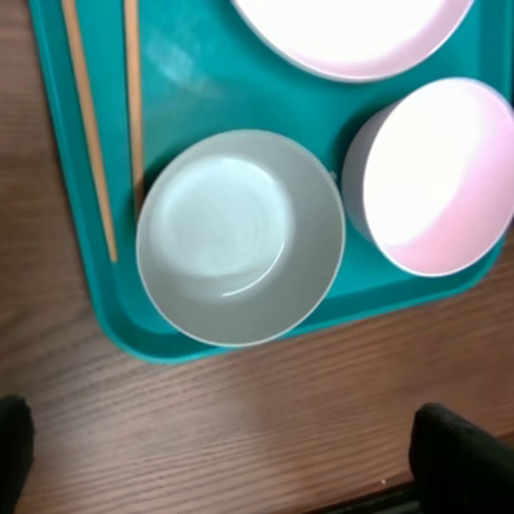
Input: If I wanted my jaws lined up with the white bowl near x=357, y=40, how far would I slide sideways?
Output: 8.4 cm to the right
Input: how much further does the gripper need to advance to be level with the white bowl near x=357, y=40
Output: about 25.1 cm
